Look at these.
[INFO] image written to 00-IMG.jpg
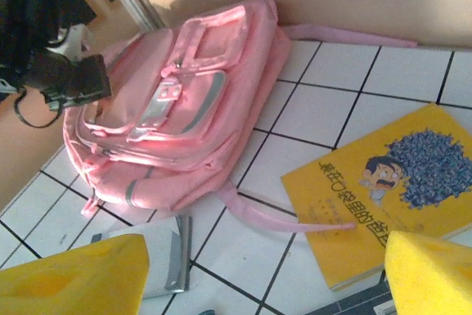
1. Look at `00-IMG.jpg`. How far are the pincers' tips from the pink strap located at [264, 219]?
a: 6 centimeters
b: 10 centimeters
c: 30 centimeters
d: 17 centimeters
c
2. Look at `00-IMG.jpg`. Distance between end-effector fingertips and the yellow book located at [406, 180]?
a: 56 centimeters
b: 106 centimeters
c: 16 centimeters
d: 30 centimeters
d
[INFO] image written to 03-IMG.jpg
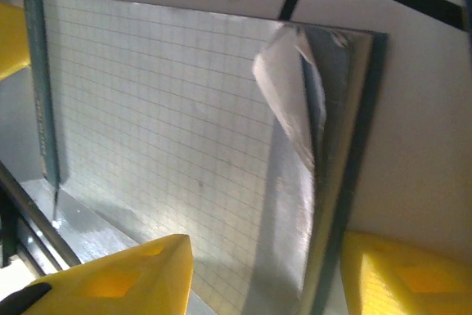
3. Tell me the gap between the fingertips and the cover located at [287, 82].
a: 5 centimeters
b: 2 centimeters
a
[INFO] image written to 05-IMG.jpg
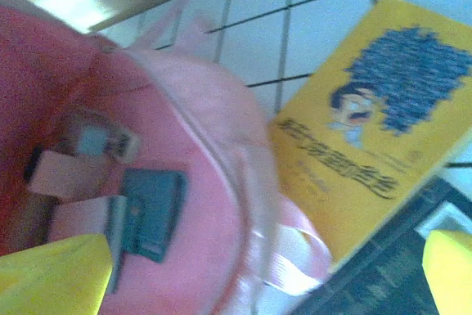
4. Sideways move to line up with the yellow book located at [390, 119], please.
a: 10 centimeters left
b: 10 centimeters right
b
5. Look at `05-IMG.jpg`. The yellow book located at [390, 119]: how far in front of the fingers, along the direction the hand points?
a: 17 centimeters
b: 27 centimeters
a
